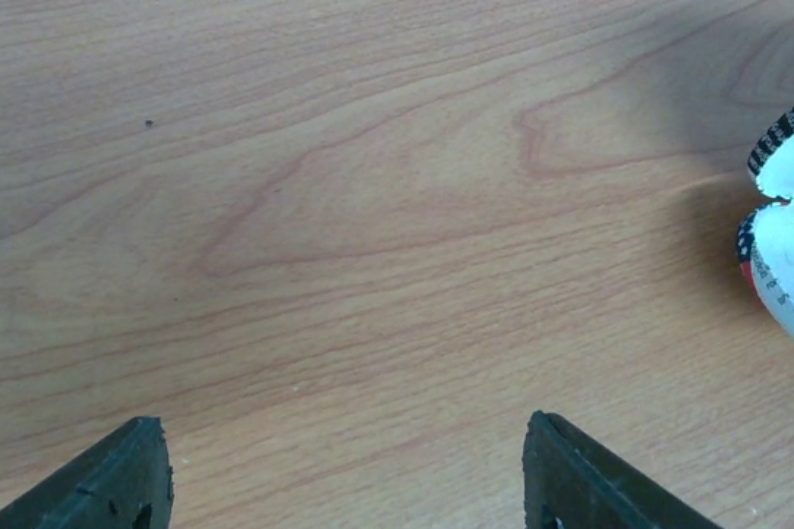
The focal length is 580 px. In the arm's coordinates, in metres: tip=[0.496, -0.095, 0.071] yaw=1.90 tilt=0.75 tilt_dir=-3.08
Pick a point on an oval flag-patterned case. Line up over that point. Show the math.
Oval flag-patterned case: at (772, 241)
Where the gripper would land: (294, 436)
Error right in the image ≈ 0.142 m
Error up in the image ≈ 0.055 m
Image right, in the arm's axes = (cos(yaw), sin(yaw)) = (cos(1.90), sin(1.90)) = (-0.323, 0.946)
Image up, in the arm's axes = (-sin(yaw), cos(yaw)) = (-0.946, -0.323)
Move = error right · image right + error up · image up = 0.142 · (-0.323, 0.946) + 0.055 · (-0.946, -0.323) = (-0.098, 0.117) m
Goal = tip + move = (0.496, -0.095) + (-0.098, 0.117) = (0.398, 0.022) m
Distance to move = √((-0.098)² + 0.117²) = 0.153 m
Lined up before the move (within 0.02 m)? 0.153 ≥ 0.02, so no
